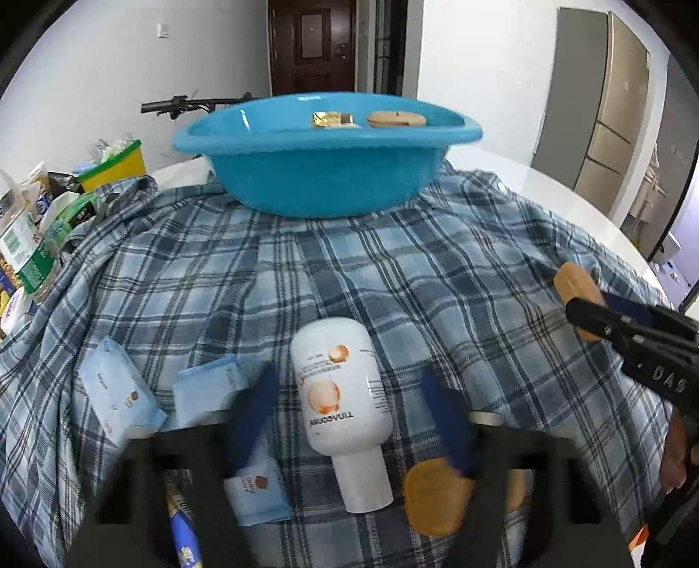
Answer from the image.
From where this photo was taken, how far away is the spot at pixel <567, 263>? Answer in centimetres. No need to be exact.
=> 15 centimetres.
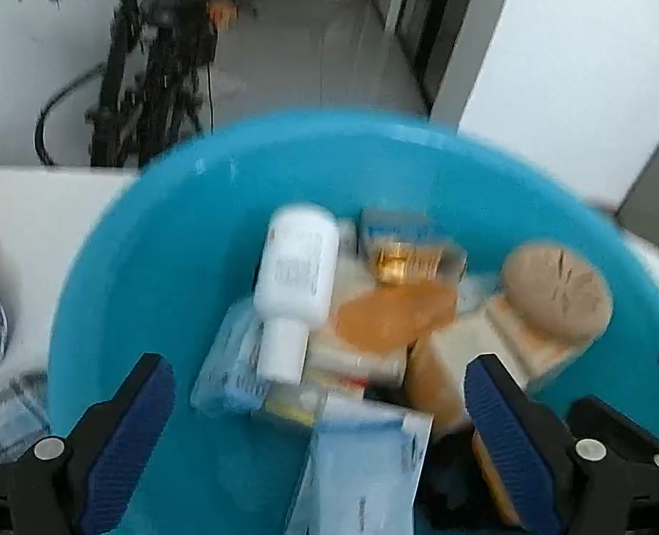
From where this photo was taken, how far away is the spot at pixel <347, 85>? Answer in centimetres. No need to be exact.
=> 210 centimetres.
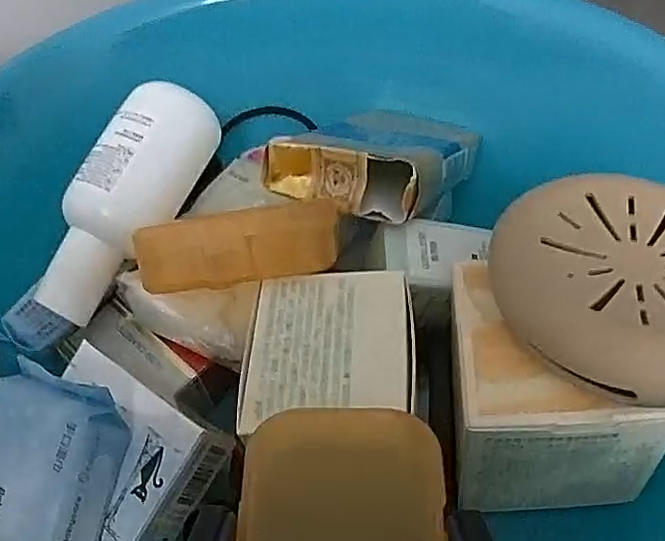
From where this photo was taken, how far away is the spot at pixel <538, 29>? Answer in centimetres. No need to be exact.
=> 21 centimetres.
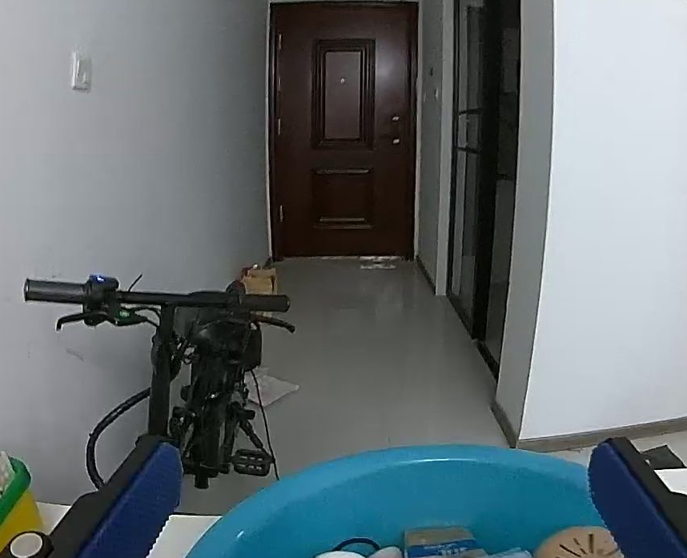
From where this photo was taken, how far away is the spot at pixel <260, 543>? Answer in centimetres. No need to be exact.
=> 29 centimetres.
